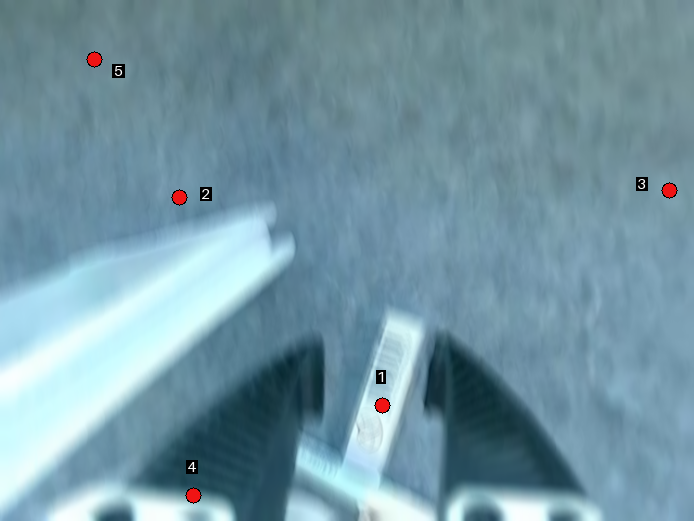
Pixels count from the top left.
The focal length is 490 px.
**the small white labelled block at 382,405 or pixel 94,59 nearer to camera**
Weighing the small white labelled block at 382,405 against pixel 94,59 for camera distance, the nearer is the small white labelled block at 382,405.

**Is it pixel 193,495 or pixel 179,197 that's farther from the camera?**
Comparing pixel 179,197 and pixel 193,495, the more distant object is pixel 179,197.

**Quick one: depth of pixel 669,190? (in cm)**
The camera is separated from pixel 669,190 by 18.0cm.

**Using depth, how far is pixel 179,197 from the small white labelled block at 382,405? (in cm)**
Pixel 179,197 and the small white labelled block at 382,405 are 13.9cm apart.

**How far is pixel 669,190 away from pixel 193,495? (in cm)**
From pixel 669,190 to pixel 193,495 it is 18.4cm.

